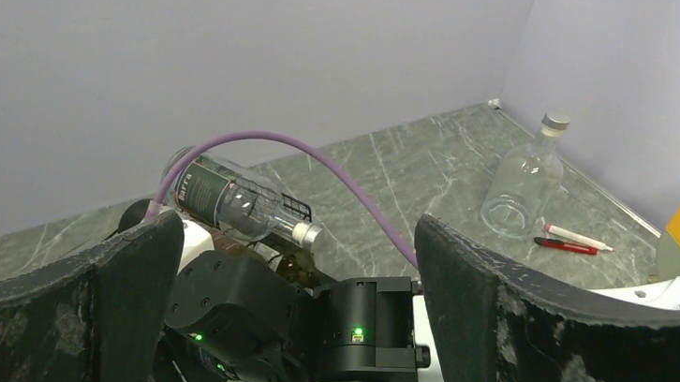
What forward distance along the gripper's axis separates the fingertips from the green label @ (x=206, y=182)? 239 millimeters.
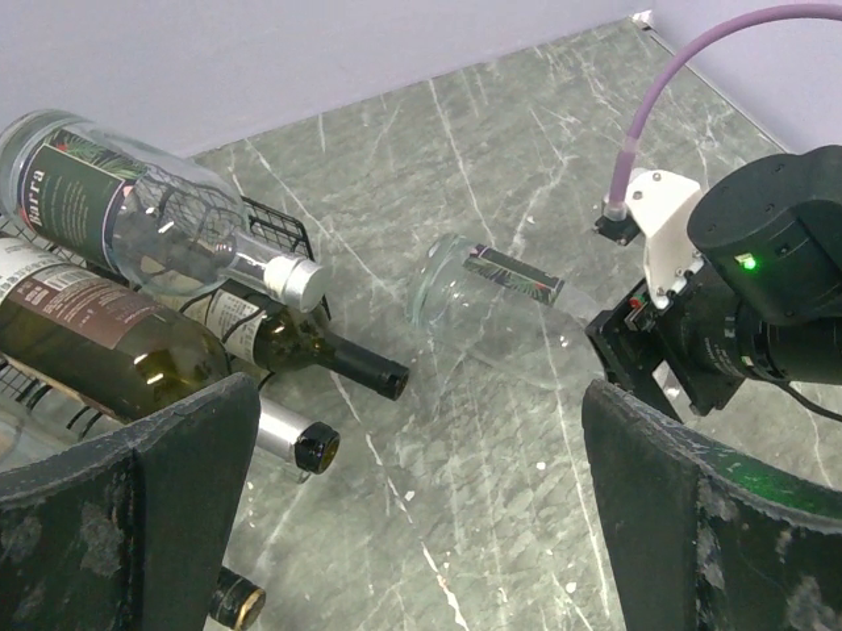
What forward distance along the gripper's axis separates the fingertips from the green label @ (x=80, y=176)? 214 millimeters.
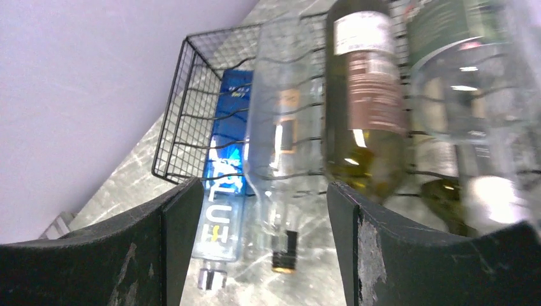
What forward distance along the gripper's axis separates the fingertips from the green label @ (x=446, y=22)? 140 millimeters.
